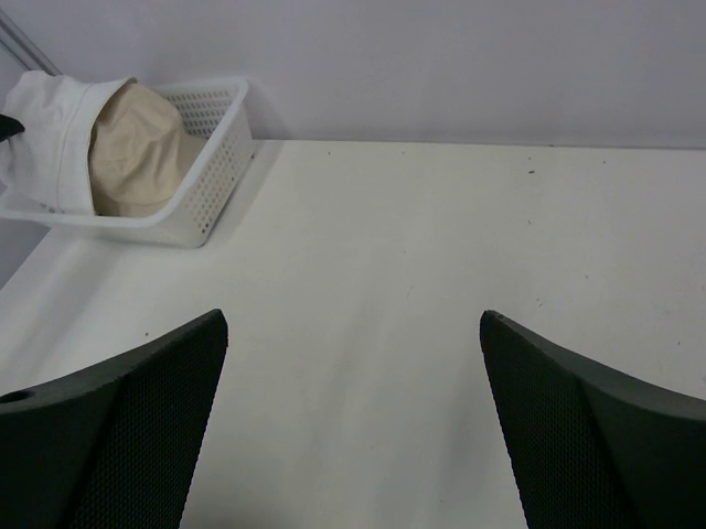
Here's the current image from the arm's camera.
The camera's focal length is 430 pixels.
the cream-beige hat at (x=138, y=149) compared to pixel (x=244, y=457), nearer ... Pixel (x=244, y=457)
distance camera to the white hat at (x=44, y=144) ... 54.7 cm
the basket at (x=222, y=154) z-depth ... 56.7 cm
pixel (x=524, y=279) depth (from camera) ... 42.3 cm
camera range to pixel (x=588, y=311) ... 38.8 cm
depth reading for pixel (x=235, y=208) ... 61.1 cm
